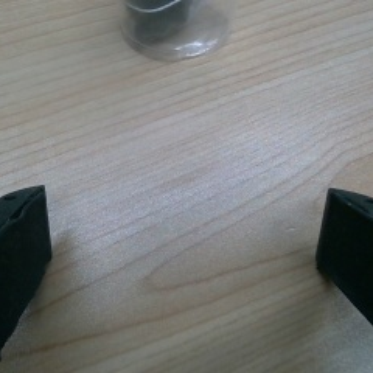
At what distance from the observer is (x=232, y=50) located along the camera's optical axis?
14.7cm

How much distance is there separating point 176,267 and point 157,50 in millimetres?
92

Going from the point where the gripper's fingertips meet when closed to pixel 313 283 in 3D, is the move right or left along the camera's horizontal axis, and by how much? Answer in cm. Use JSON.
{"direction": "right", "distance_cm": 3.9}

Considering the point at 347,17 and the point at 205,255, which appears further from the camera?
the point at 347,17

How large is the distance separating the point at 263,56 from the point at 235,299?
0.101m

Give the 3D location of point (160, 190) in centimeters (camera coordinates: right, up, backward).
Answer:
(-0.9, -0.1, -11.2)

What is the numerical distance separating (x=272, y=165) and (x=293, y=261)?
34 mm

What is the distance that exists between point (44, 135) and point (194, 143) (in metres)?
0.055

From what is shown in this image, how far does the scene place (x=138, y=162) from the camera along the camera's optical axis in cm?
11.7

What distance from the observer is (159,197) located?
11.1 cm

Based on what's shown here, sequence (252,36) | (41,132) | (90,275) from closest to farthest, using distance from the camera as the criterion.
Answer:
(90,275) < (41,132) < (252,36)

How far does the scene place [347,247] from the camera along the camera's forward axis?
83mm

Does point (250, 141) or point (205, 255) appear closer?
point (205, 255)

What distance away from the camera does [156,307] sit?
3.76 inches

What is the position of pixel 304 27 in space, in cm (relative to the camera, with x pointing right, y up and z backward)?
(5.2, 7.1, -15.7)

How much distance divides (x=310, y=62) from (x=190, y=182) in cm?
7.8

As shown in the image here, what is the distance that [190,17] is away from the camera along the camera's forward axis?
0.151 meters

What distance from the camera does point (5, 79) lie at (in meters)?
0.128

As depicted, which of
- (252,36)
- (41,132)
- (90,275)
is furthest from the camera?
(252,36)

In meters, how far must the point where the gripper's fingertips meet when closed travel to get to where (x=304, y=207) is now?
0.040

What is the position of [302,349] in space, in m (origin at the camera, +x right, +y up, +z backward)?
(0.031, -0.044, -0.095)

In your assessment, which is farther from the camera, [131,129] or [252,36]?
[252,36]

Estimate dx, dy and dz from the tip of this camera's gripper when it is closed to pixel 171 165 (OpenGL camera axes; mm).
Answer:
(-3, 14, -4)

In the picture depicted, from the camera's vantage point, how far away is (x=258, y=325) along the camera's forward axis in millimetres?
96

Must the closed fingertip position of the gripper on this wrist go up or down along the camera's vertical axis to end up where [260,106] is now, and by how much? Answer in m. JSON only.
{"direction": "up", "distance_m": 0.037}

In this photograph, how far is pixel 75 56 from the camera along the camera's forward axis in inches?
5.42
